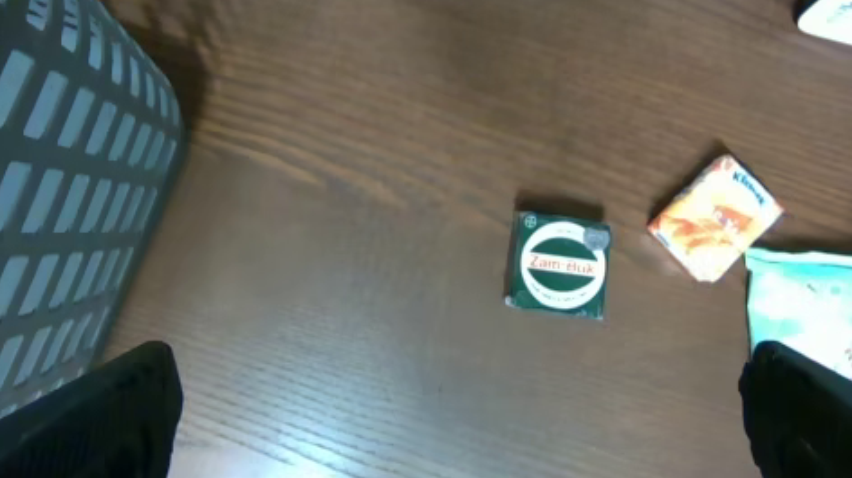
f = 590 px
If the hand sits mid-frame, which side of it, left or right, has less room to spare because of the grey basket seen at [31, 137]?
(a) right
(b) left
Answer: b
Which half of the photo, right or left, would you crop off to keep the part of the grey basket seen at [31, 137]?
(a) right
(b) left
Answer: a
